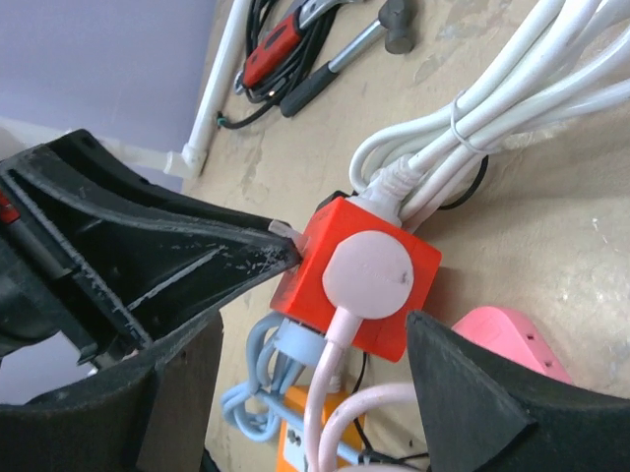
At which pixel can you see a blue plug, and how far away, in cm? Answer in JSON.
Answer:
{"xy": [296, 344], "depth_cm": 19.8}

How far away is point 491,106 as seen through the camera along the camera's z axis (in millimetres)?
159

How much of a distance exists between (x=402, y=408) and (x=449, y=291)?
2.89 inches

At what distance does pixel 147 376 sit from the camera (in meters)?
0.084

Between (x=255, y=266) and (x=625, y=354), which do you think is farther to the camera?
(x=255, y=266)

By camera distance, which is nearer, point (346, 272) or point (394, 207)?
point (346, 272)

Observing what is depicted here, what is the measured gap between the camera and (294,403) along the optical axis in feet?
0.892

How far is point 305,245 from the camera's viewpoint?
0.213 m

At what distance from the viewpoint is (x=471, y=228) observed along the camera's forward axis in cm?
22.0

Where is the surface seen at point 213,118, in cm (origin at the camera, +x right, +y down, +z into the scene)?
(-14.0, -16.1, 58.9)

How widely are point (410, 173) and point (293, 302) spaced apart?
0.081m

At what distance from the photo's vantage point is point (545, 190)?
19.0 cm

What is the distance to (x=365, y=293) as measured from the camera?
17.8 centimetres

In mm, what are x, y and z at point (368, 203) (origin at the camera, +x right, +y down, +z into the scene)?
(26, -16, 205)

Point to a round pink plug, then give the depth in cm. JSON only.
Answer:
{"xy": [370, 276], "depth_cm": 18.1}

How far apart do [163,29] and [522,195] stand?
693 millimetres

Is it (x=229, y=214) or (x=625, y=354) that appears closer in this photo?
(x=625, y=354)

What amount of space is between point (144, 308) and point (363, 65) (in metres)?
0.236

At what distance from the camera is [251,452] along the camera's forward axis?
1.246 feet
